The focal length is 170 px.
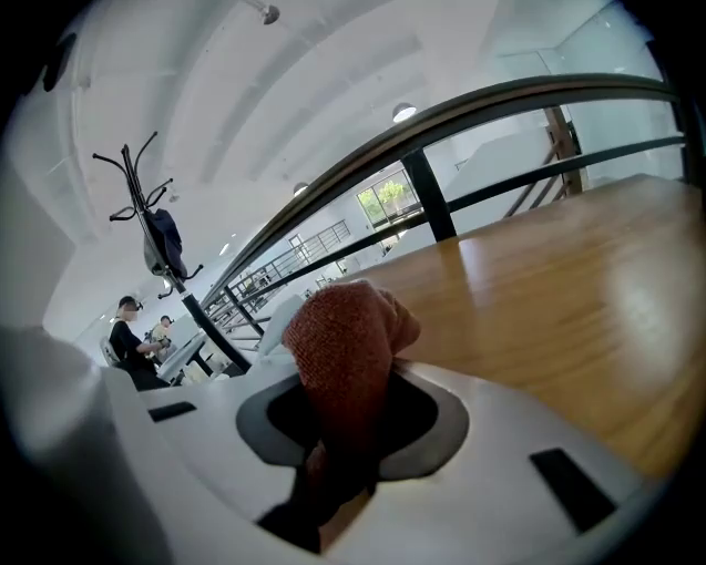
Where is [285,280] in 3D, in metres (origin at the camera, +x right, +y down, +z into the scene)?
(-0.319, -0.007, 0.762)

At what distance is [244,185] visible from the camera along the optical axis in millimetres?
4213

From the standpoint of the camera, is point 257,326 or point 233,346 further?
point 257,326

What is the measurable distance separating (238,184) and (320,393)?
608.3 centimetres

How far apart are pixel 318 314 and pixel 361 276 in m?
0.350

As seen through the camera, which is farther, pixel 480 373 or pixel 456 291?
pixel 456 291

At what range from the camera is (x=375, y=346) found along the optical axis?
0.241ft

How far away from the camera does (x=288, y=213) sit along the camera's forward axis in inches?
20.77

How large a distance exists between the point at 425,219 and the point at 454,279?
26.8 centimetres

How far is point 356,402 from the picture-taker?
0.226 ft

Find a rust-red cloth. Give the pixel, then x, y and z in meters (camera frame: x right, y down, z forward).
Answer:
(347,348), at (-0.002, 0.028, 0.068)

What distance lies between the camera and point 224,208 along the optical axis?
4.145m

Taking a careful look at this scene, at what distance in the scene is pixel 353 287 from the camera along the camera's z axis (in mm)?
78

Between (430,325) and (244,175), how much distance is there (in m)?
6.005

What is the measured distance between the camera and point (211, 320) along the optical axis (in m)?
0.535

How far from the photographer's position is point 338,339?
0.068 m

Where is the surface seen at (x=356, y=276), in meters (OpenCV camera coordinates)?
(0.009, -0.016, 0.438)

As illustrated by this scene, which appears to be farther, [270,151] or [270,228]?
[270,151]
